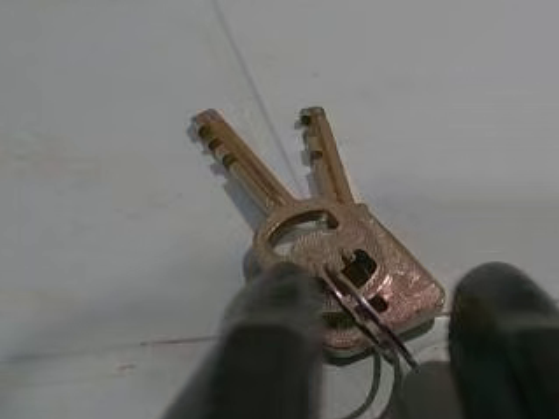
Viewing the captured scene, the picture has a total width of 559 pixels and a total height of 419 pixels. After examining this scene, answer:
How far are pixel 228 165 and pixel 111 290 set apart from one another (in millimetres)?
33

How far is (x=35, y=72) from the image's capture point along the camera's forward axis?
149 millimetres

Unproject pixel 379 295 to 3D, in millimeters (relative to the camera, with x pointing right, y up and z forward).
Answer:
(16, -14, 114)

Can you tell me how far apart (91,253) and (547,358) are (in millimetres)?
75

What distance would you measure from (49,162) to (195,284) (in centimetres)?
3.8

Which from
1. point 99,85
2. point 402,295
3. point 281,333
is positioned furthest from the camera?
point 99,85

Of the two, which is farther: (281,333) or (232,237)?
(232,237)

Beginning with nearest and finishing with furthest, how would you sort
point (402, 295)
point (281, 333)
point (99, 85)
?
point (281, 333)
point (402, 295)
point (99, 85)

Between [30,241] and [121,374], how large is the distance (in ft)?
0.10

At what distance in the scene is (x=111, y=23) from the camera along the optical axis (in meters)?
0.16

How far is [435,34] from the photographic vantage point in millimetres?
168

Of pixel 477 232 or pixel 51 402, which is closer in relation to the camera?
pixel 51 402

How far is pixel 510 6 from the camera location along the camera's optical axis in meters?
0.18

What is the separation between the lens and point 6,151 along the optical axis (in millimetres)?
133

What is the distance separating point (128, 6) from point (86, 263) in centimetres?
7.4

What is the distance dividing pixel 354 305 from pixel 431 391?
0.02m

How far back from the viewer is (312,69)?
155mm

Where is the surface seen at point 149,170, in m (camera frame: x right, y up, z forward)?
(-0.023, 0.007, 0.132)

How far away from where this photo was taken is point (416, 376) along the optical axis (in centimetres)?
10.7

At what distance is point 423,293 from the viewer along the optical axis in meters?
0.11

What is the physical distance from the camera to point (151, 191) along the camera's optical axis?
128mm

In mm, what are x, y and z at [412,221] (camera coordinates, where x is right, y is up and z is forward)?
(24, -2, 127)

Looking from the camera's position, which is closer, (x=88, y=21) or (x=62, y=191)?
(x=62, y=191)
